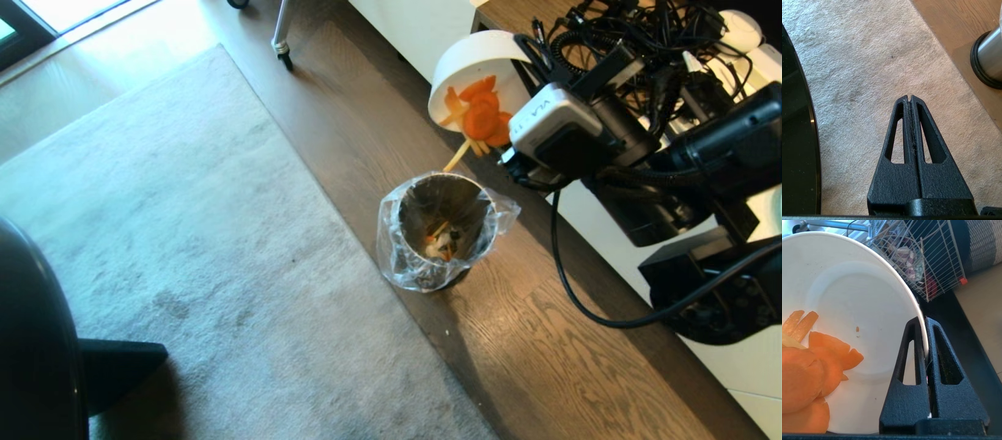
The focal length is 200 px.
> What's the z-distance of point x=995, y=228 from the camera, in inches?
around 31.6 in
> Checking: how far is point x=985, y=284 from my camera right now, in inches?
around 38.3 in
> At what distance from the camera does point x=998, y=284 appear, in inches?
around 36.5 in
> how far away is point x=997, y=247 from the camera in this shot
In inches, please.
around 33.3 in
